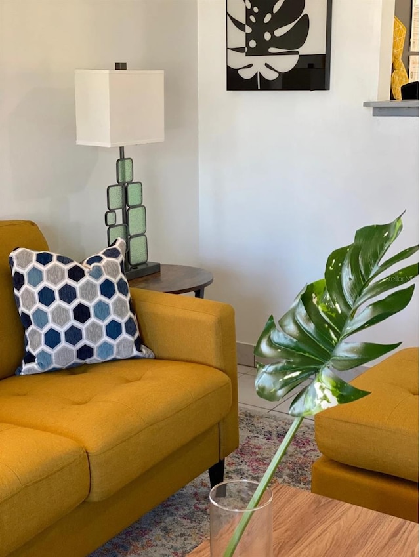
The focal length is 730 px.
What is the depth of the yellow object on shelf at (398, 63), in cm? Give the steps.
Opposite edges: (402, 22), (398, 100)
Actual size ≈ 34.3 cm
Size in pixels = √((402 − 398)² + (100 − 22)²) = 78 px
Depth = focal length × actual size ÷ size in pixels = 730 × 34.3 ÷ 78 = 321.0 cm
